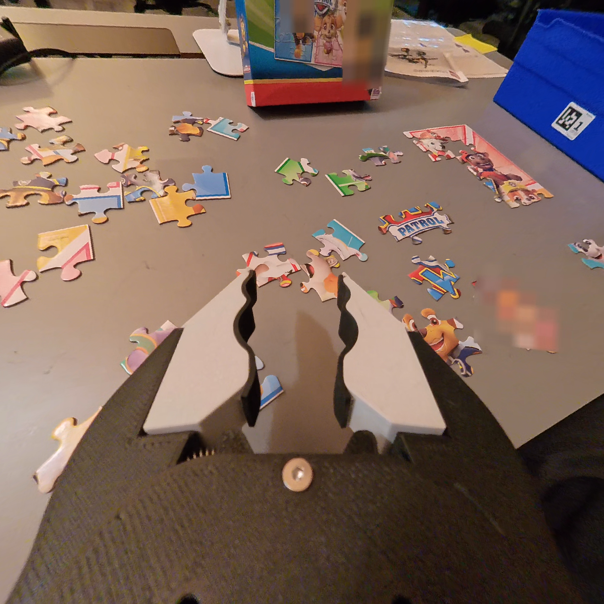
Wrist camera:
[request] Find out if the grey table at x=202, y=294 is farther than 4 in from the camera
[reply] yes
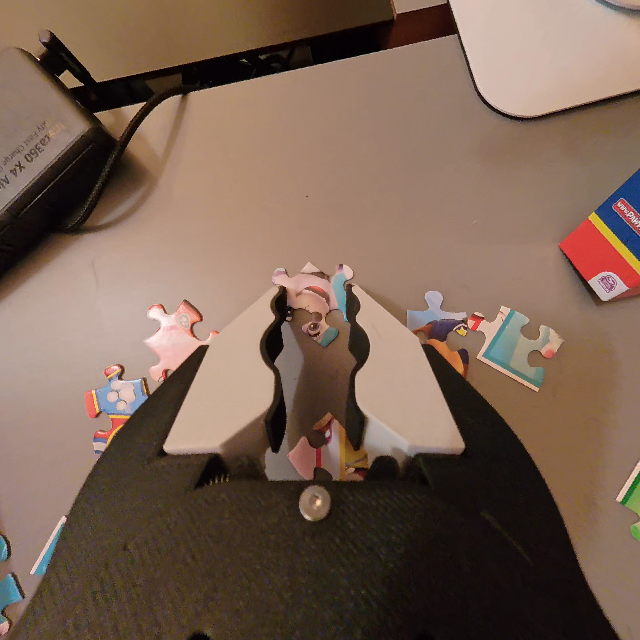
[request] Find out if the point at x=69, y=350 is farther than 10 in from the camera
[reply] no
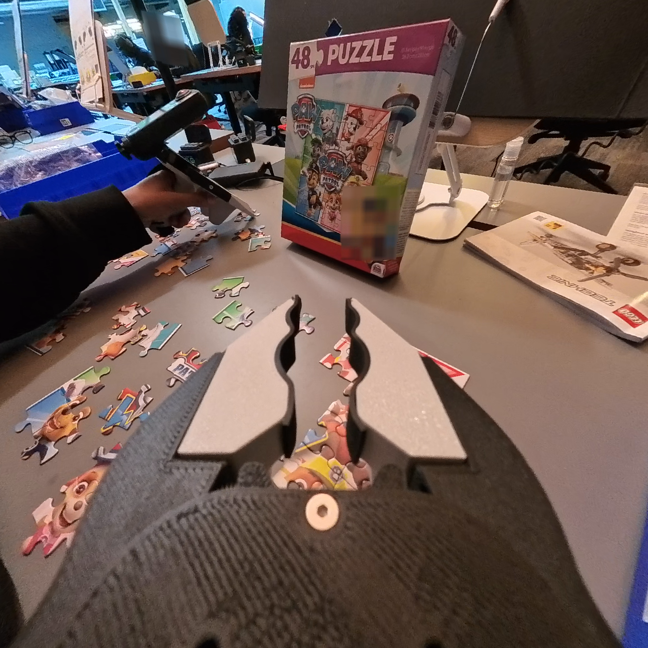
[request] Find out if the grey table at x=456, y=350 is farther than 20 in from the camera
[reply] no
